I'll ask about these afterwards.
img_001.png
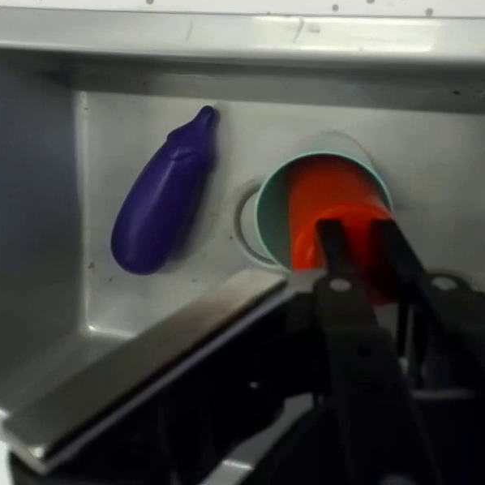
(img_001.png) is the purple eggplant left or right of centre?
Left
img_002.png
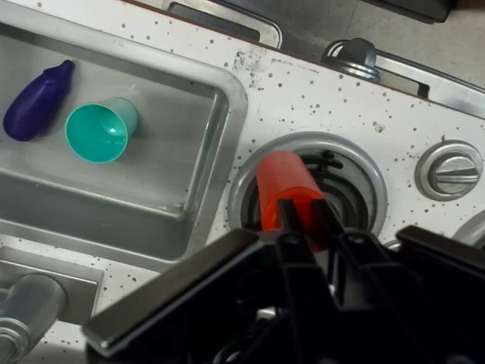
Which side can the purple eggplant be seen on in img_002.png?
Left
